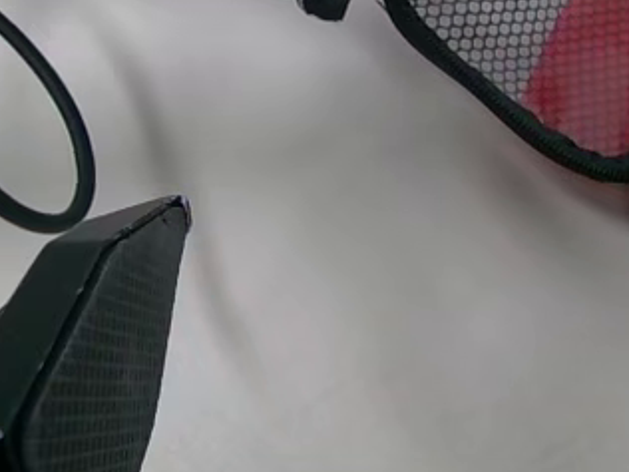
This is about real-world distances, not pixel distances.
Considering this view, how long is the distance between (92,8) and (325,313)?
152mm

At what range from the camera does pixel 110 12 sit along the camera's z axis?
29.9 centimetres

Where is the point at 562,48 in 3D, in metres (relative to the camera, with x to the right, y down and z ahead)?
(0.085, -0.064, 0.260)

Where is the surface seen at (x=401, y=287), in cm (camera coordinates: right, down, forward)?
(2.7, 1.6, 24.8)

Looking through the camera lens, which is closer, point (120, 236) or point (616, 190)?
point (120, 236)

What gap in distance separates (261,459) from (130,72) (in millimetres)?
144

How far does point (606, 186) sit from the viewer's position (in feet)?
0.837

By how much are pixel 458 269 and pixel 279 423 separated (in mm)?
72

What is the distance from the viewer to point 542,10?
0.259 m

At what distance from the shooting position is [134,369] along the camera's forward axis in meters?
0.085

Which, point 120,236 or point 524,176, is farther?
point 524,176

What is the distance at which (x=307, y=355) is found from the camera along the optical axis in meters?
0.242

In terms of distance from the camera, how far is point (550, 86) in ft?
0.850

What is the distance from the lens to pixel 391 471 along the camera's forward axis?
0.745 feet

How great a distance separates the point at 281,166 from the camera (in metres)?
0.267

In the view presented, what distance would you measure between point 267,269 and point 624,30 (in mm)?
146

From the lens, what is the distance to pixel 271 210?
26.1 centimetres

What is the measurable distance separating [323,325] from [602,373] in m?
0.085

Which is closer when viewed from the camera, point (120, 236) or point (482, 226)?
point (120, 236)

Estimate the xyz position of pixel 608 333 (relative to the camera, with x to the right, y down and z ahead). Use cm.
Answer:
(9.0, 3.0, 24.0)
